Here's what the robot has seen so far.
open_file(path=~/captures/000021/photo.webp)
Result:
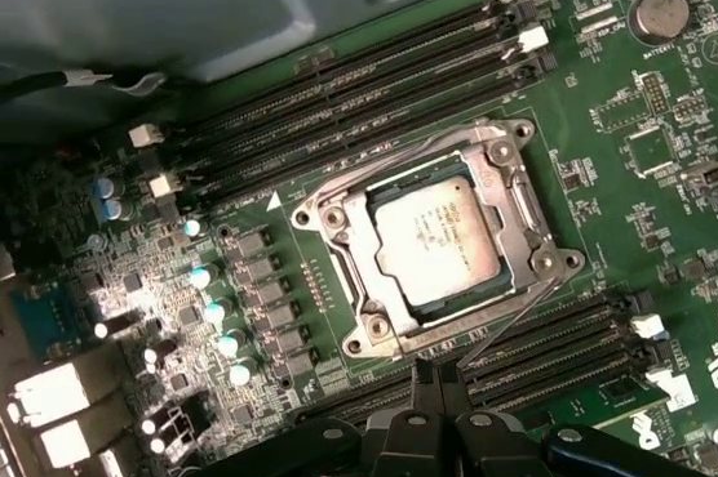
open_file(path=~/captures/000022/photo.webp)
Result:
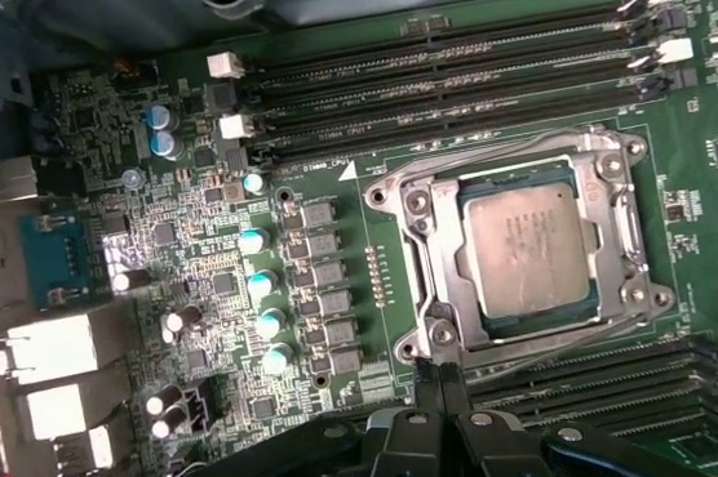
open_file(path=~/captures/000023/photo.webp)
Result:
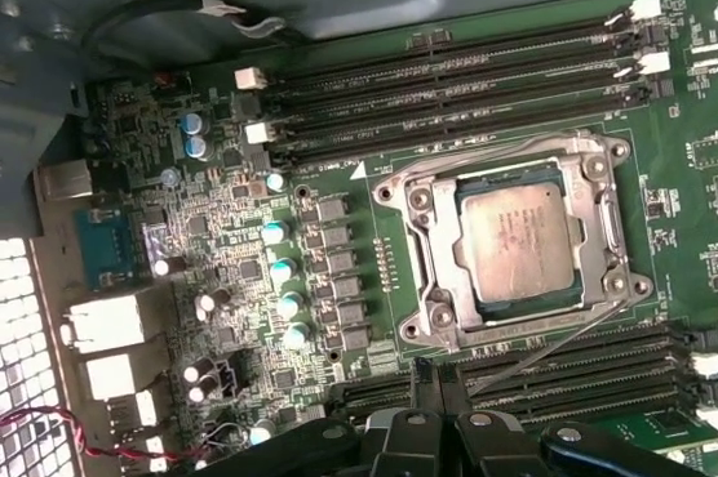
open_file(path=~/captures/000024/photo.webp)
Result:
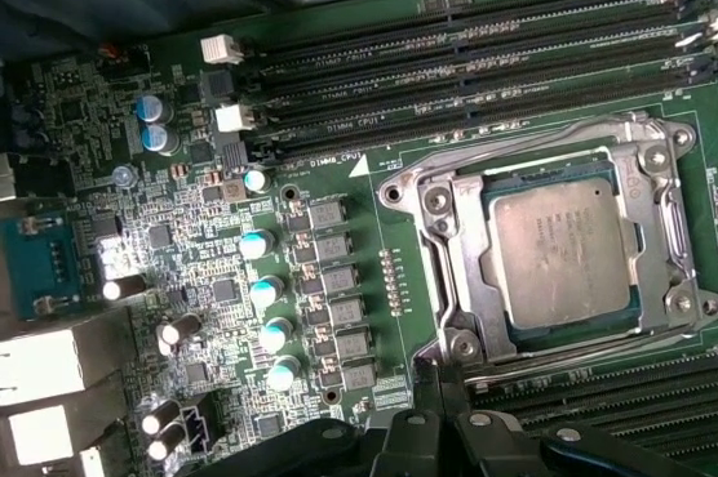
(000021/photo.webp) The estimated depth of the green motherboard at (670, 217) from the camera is 207 millimeters.
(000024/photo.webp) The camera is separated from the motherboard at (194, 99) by 163 millimeters.
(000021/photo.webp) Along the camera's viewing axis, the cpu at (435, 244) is 200 millimeters out.
